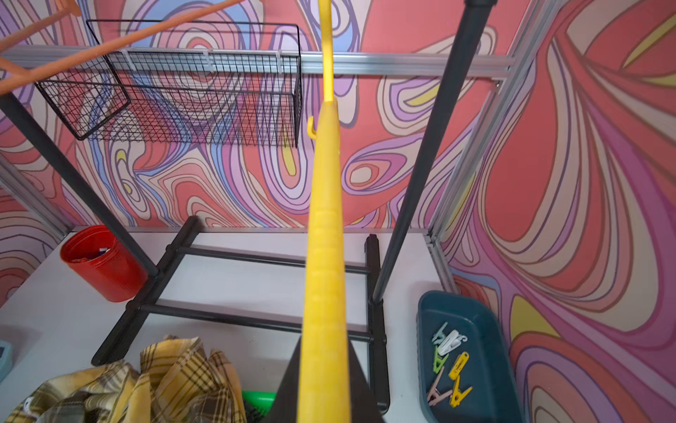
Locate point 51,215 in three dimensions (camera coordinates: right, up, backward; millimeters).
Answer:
(-843, -11, -722)

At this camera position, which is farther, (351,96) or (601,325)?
(351,96)

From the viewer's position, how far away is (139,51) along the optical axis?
17.20 inches

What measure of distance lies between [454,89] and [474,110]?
14.72 inches

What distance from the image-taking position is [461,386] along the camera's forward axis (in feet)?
1.552

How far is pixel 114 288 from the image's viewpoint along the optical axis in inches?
22.05

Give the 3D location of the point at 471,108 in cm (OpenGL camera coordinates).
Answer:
(33.3, 21.9, -54.1)

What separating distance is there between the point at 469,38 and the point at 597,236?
313 millimetres

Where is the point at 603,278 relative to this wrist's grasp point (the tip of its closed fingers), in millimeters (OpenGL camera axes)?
(364, -31, -216)

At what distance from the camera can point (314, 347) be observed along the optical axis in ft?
0.191

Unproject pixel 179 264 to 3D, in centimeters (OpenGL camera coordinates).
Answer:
(-41.3, -14.0, -66.6)

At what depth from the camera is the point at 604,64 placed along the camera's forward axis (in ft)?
1.055

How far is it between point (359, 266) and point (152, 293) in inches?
20.57

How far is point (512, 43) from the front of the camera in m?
0.453

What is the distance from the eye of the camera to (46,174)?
0.650 metres

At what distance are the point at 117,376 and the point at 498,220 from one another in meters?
0.716

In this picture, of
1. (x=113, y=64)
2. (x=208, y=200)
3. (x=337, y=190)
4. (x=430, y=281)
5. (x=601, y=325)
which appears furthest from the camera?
(x=208, y=200)

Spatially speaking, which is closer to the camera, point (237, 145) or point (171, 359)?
point (171, 359)

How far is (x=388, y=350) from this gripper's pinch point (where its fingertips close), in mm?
501

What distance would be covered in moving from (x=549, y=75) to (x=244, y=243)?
0.773m

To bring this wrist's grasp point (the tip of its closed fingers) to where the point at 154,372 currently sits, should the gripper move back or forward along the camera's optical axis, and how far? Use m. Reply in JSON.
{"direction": "forward", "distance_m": 0.255}

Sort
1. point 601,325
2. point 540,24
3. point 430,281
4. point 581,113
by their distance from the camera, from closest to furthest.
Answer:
point 601,325, point 581,113, point 540,24, point 430,281

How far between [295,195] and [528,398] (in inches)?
25.56

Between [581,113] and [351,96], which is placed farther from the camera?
[351,96]

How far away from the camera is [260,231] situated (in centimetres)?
77.6

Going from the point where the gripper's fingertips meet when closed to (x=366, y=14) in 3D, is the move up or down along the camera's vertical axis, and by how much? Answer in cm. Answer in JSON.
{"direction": "up", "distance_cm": 39.1}

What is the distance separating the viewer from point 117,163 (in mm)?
639
